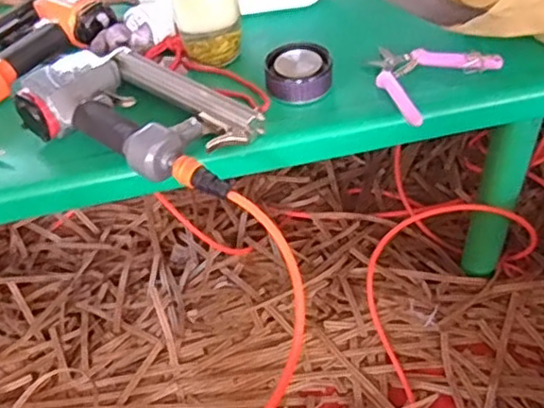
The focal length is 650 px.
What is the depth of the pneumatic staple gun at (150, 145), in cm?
67.1
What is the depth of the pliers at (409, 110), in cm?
70.4
